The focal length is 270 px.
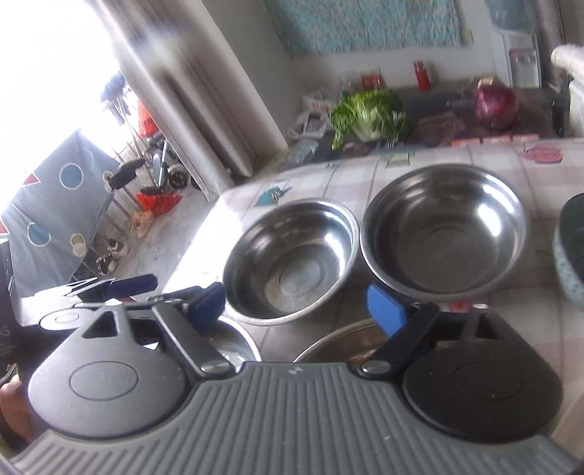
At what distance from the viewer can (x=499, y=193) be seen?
0.220m

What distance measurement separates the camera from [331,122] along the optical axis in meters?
0.537

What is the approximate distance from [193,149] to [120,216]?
47.81 inches

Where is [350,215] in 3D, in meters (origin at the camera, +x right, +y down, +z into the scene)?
(0.059, -0.010, 0.292)

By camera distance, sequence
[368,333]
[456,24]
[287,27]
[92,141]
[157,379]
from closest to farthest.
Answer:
[157,379]
[368,333]
[456,24]
[287,27]
[92,141]

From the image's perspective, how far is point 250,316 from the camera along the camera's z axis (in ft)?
0.859

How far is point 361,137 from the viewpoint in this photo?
1.740 ft

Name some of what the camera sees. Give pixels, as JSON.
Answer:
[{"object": "teal bowl", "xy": [571, 256]}]

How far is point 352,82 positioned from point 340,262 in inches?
71.53

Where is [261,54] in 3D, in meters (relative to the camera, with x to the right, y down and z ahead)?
(-0.220, -1.087, 1.498)

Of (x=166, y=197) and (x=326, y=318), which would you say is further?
(x=166, y=197)

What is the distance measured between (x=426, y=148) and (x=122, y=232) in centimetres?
235.4

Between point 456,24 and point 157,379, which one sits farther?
point 456,24

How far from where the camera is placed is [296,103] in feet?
5.867

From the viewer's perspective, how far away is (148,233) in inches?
74.18

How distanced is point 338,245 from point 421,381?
26.1 centimetres

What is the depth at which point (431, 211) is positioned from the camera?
27.8 cm

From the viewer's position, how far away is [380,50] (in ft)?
4.915
